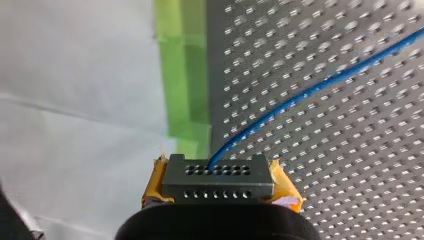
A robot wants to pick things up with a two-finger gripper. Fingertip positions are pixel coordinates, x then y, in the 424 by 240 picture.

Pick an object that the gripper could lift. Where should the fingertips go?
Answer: [[221, 122], [250, 141]]

